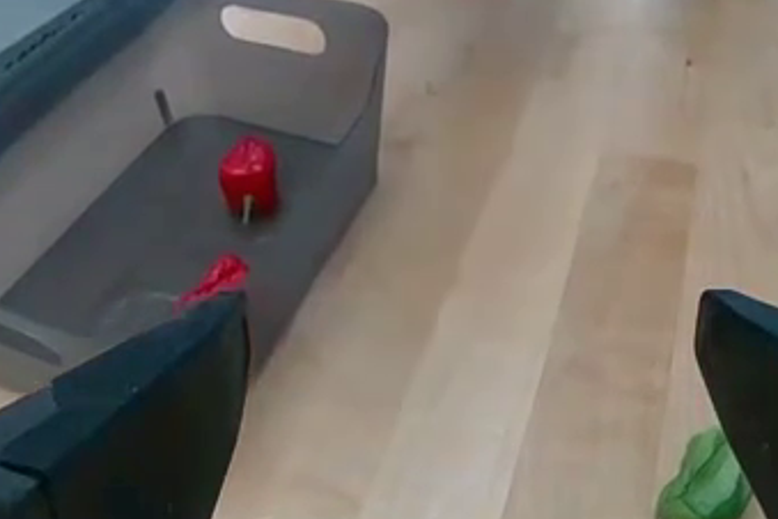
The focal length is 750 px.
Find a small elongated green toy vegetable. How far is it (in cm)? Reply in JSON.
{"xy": [705, 497], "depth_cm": 23.4}
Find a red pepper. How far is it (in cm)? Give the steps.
Pixel: (251, 164)
Opposite edges: (246, 136), (250, 214)
Size in pixels = √((250 - 246)² + (214 - 136)²) = 78 px
True size ≈ 3.7 cm
Distance from the camera = focal length · true size / size in pixels = 750 · 3.7 / 78 = 35.6 cm
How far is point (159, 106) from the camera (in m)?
0.393
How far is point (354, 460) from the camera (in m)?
0.266
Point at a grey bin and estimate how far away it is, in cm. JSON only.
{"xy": [42, 223], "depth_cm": 33.5}
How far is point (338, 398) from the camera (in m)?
0.284
